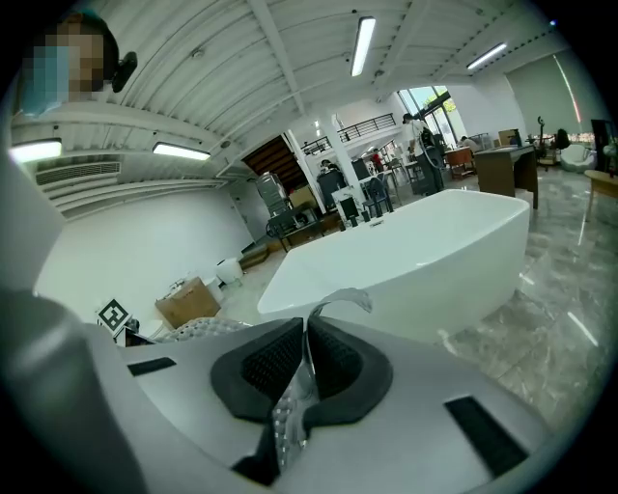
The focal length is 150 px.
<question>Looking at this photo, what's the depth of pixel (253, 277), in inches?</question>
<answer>108.8 in.</answer>
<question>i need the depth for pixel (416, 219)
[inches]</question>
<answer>29.1 in.</answer>
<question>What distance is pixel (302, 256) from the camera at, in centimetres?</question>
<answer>102.4 cm.</answer>
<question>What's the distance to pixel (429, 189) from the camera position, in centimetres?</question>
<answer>237.3 cm.</answer>
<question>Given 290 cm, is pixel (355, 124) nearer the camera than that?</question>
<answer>No.</answer>
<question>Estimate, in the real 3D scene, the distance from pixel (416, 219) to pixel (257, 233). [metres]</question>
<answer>4.725 m.</answer>
